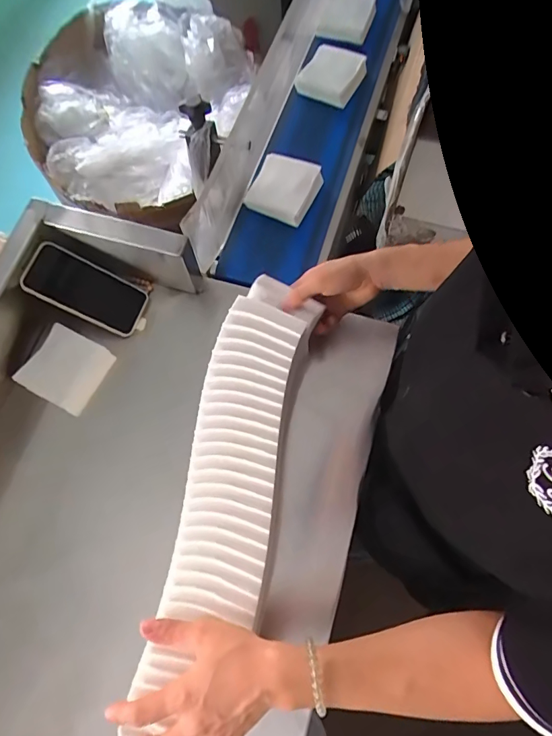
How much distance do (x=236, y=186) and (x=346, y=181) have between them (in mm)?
174

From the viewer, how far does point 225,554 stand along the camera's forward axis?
0.441 meters

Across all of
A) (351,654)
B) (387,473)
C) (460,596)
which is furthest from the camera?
(387,473)

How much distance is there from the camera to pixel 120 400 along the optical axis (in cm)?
61.1

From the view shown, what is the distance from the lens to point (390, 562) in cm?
49.2

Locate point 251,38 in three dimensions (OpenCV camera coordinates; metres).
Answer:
(-0.072, -0.961, 1.272)

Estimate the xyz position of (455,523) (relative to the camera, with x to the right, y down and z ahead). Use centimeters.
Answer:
(12.9, 11.2, 31.4)

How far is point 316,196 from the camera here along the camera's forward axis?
67.7cm

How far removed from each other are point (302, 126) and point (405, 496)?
0.595m

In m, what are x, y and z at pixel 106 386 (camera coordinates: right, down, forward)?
(-0.234, 0.026, 0.603)

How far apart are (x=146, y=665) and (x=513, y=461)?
14.79 inches

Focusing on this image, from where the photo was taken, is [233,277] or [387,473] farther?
[233,277]

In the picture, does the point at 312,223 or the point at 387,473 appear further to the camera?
the point at 312,223

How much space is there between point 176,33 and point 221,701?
120.8 cm

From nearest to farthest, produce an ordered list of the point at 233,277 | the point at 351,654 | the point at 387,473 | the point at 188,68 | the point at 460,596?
the point at 351,654
the point at 460,596
the point at 387,473
the point at 233,277
the point at 188,68

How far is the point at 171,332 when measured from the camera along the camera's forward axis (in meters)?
0.631

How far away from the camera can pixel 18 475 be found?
60.6 centimetres

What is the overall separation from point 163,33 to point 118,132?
0.231 m

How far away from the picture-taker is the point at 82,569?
1.741 ft

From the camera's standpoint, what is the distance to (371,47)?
0.745m

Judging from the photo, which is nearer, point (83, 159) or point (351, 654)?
point (351, 654)

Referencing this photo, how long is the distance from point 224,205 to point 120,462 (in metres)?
0.389

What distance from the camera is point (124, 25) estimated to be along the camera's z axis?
93.4 cm
